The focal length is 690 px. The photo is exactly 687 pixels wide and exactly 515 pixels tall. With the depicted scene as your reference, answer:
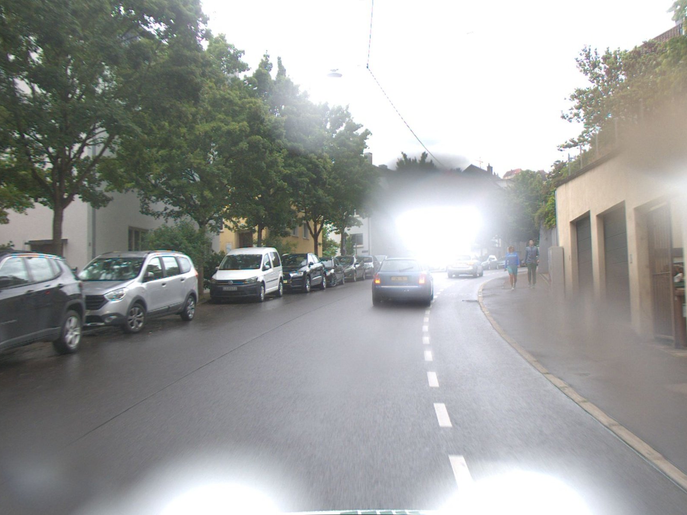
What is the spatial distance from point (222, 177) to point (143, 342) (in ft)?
39.9

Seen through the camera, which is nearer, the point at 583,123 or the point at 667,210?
the point at 667,210

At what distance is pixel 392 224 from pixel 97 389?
57.5 m

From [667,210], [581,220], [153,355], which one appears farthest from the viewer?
[581,220]

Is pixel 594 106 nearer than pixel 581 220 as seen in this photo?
No

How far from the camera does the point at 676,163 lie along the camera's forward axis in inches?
404

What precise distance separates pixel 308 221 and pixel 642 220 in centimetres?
3095

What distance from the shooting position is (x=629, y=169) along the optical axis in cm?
1277

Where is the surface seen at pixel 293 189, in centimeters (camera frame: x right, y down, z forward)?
(-225, -296, 3141)

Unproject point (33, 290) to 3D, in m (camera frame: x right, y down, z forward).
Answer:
(-4.53, 0.46, 10.24)

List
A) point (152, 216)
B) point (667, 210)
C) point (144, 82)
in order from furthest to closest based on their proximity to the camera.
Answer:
1. point (152, 216)
2. point (144, 82)
3. point (667, 210)

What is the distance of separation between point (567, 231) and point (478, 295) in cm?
559

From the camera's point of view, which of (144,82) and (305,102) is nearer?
(144,82)

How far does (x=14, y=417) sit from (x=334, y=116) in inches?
1459

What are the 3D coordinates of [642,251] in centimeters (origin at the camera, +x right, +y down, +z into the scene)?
(537, -10, 1236)

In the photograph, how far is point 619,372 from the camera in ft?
28.6

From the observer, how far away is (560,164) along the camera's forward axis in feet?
159

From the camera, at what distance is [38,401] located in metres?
7.35

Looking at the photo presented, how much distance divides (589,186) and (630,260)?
284cm

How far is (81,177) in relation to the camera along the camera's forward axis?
20.3 meters

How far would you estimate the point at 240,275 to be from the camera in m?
23.2

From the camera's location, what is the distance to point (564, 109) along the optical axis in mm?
40555

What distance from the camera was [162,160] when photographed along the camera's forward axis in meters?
23.9
